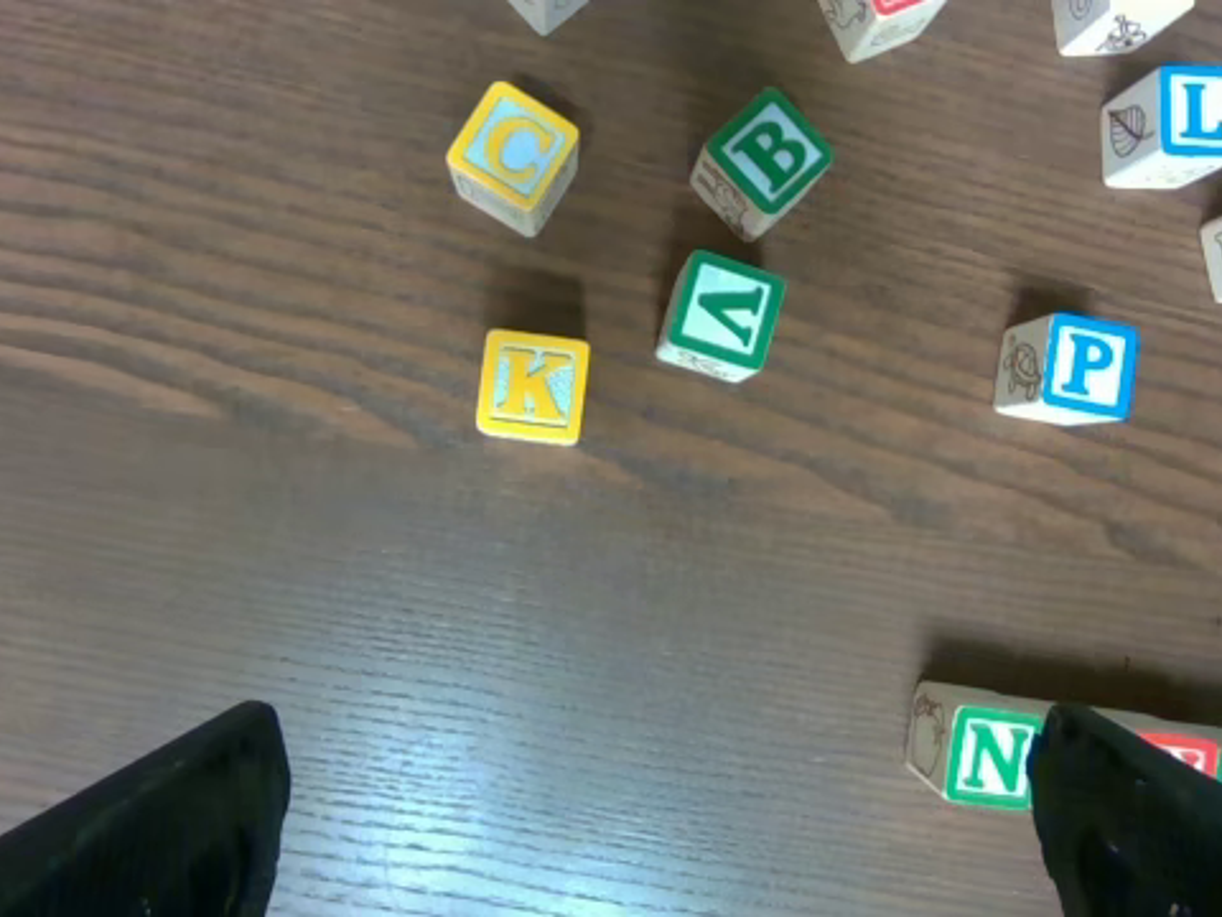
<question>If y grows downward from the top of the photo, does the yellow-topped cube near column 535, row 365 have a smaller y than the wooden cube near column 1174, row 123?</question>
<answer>no</answer>
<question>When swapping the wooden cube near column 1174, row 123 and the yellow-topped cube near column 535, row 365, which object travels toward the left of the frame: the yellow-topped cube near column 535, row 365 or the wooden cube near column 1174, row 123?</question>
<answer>the wooden cube</answer>
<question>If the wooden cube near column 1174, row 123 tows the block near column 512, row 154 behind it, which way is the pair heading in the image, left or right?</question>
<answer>right</answer>
